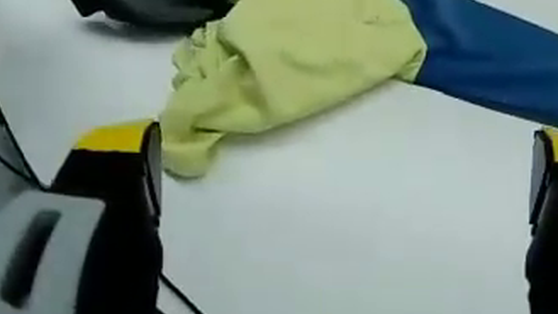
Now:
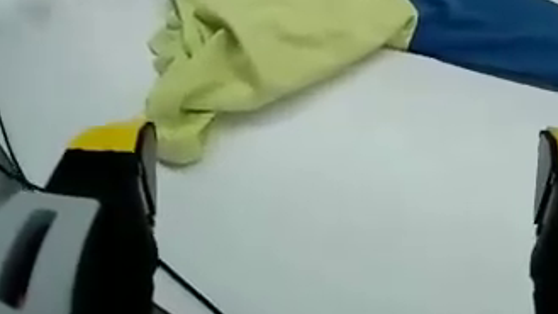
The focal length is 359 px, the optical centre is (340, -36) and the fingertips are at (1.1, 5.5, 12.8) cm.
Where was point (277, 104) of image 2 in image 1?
[284, 128]
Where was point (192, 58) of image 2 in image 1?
[206, 79]
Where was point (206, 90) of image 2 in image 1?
[216, 111]
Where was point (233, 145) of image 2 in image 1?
[240, 164]
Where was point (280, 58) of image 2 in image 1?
[289, 85]
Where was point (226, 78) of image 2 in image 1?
[236, 101]
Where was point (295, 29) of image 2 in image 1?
[306, 57]
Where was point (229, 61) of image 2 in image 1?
[240, 85]
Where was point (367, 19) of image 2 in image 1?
[376, 50]
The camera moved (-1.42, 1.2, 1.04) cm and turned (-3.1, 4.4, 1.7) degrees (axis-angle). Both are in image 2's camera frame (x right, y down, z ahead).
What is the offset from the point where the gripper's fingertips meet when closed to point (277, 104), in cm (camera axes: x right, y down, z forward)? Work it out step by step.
Match in image 1: (284, 128)
Lens distortion: too large to triangulate
Depth ≈ 28.4 cm
Right of the camera ≈ -5.3 cm
Down from the camera ≈ 11.8 cm
From the fingertips = (right, down, depth) − fingertips = (-5.3, 11.8, 28.4) − (1.1, 5.5, 12.8) = (-6.4, 6.3, 15.6) cm
Is that point where the fingertips would close? no
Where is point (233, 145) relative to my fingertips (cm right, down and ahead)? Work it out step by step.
Match in image 1: (240, 164)
Lens distortion: too large to triangulate
Depth ≈ 25.2 cm
Right of the camera ≈ -8.6 cm
Down from the camera ≈ 14.5 cm
From the fingertips = (right, down, depth) − fingertips = (-8.6, 14.5, 25.2) − (1.1, 5.5, 12.8) = (-9.7, 9.0, 12.4) cm
Is that point where the fingertips would close? no
